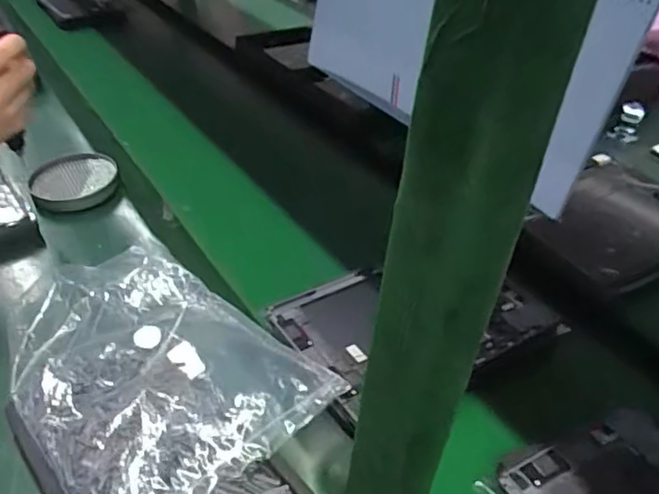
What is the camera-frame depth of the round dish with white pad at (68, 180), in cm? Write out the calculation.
Edges: (29, 191), (119, 173)
Actual span parallel to the image plane ~ 12.2 cm
Span in pixels = sqrt((119 - 29)**2 + (191 - 173)**2) = 92 px
Focal length ~ 590 px
Depth = focal length * actual span / span in pixels = 590 * 12.2 / 92 = 78.2 cm
